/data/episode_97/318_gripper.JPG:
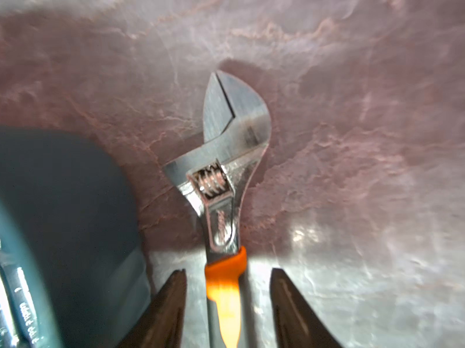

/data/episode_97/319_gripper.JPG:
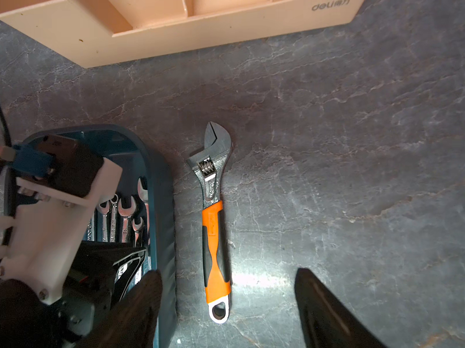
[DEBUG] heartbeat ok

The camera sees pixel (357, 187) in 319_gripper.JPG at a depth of 20.5 centimeters.
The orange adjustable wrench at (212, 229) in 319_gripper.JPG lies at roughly 21.1 centimeters from the camera.
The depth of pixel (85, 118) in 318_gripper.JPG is 10.6 centimeters.
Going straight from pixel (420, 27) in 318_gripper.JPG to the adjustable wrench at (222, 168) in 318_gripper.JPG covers 10.4 centimeters.
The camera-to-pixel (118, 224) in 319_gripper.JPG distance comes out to 24.1 centimeters.
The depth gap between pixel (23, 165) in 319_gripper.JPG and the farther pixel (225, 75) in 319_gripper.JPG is 11.8 centimeters.
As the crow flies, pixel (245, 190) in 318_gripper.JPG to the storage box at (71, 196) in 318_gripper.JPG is 7.1 centimeters.
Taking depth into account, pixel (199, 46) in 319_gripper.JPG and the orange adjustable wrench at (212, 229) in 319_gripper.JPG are 19.8 centimeters apart.
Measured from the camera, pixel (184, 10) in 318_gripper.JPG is 9.2 centimeters away.
